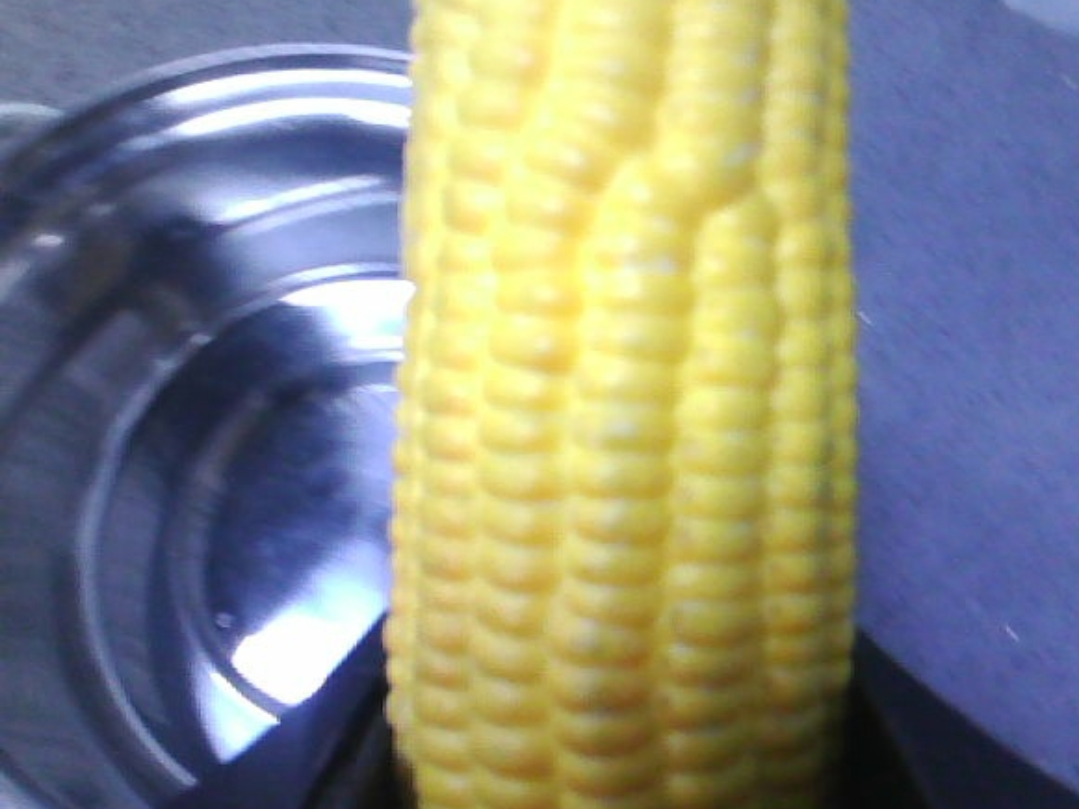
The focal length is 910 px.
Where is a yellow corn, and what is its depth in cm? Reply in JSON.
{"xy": [617, 635], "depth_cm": 7.0}
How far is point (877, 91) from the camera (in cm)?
44.9
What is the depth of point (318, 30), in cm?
46.1
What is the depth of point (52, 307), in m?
0.274
